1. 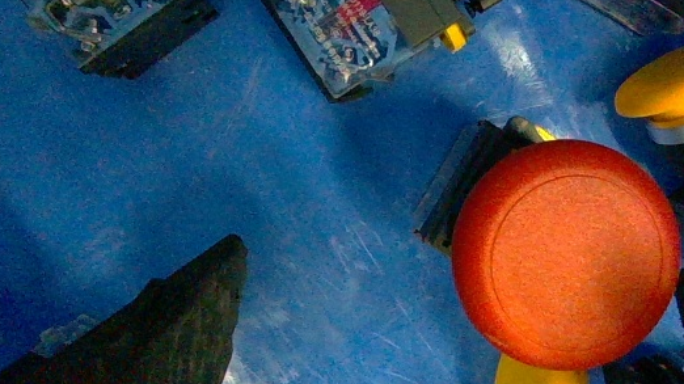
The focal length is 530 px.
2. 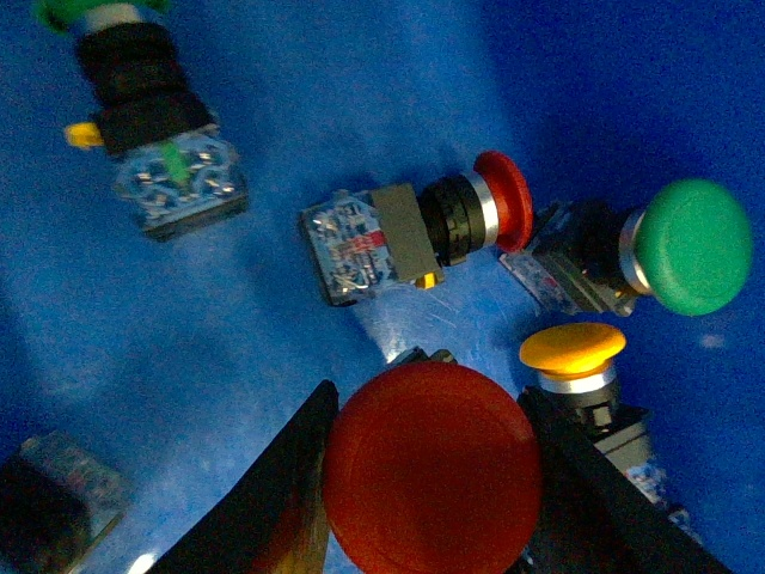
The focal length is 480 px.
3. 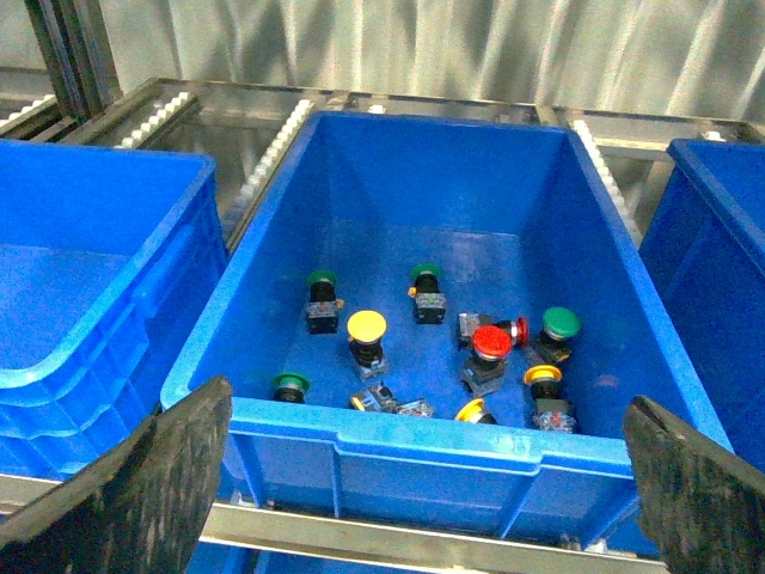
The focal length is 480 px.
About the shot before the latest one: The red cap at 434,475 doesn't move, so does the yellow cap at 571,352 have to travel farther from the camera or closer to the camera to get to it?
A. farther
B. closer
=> B
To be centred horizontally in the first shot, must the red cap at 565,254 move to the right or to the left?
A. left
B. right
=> A
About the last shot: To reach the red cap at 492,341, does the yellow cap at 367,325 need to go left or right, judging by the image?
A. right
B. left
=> A
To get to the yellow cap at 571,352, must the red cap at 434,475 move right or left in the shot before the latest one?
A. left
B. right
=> B
